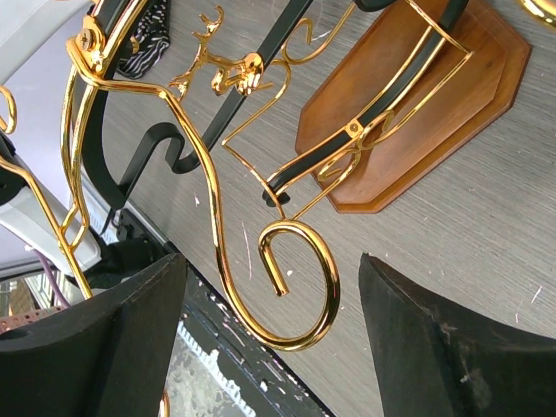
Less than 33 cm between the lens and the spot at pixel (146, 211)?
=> Nope.
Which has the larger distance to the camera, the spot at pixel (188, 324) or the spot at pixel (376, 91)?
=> Looks like the spot at pixel (188, 324).
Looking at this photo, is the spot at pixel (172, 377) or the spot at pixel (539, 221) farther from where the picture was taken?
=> The spot at pixel (172, 377), I'd say.
